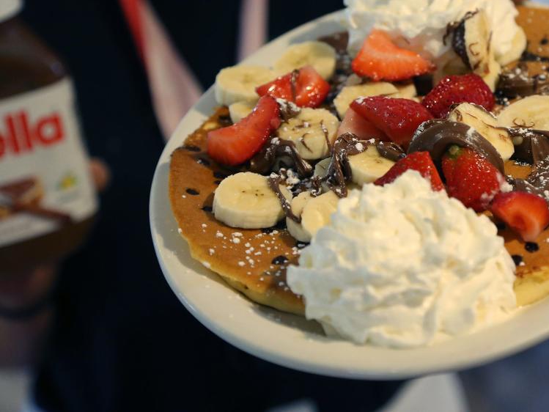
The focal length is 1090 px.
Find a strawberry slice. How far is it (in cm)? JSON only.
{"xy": [388, 59], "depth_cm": 57.0}
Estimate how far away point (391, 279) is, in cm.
44.9
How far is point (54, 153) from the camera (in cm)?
62.3
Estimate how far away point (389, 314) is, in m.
0.45
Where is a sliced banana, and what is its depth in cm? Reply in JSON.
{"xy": [481, 48], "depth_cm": 56.0}
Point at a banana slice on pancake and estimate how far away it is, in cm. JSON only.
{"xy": [248, 201], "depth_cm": 51.6}
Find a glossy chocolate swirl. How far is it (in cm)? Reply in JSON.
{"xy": [450, 136], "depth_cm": 49.5}
